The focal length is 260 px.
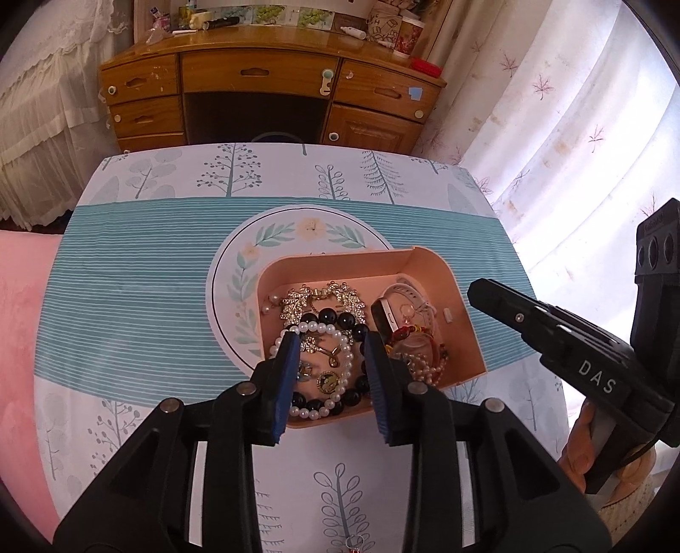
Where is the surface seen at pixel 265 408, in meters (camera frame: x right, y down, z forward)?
(-0.020, 0.042, 0.069)

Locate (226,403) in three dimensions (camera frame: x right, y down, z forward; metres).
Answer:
(-0.032, 0.040, 0.067)

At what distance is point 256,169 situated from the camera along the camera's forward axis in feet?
1.11

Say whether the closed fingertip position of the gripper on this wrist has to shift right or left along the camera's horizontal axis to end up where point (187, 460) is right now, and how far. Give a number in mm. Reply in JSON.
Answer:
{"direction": "left", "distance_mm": 39}

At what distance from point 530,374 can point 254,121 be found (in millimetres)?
1029

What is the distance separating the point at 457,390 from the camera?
23.8 cm

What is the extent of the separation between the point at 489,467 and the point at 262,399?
0.07 metres

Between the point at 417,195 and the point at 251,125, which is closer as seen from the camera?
the point at 417,195

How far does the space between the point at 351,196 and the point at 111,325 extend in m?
0.34

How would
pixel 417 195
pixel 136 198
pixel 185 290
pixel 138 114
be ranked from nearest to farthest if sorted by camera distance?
pixel 185 290 → pixel 136 198 → pixel 417 195 → pixel 138 114

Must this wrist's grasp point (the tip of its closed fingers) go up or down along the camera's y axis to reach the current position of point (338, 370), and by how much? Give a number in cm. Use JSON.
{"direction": "down", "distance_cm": 5.6}

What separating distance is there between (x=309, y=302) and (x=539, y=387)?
0.34 m

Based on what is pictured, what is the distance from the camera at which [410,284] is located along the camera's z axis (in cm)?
27.4

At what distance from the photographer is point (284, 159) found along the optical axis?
0.36 meters

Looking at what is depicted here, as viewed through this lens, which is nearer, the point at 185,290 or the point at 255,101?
the point at 185,290

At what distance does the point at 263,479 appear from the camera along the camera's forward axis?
0.532 feet

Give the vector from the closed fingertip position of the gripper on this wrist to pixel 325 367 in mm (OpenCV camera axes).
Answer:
(-7, 54, 94)

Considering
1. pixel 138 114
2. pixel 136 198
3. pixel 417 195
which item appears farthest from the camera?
pixel 138 114

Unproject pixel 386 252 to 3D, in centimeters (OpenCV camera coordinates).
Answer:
(5.2, -1.6, 25.0)

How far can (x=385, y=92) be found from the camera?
28.51 inches

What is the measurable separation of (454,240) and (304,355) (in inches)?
10.47

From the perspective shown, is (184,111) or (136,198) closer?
(136,198)

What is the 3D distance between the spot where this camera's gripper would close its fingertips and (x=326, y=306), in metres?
0.12

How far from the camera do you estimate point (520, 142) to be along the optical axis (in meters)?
0.46

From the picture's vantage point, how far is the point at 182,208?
0.28m

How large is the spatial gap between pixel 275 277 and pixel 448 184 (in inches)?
14.26

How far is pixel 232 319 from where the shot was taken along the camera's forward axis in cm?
23.1
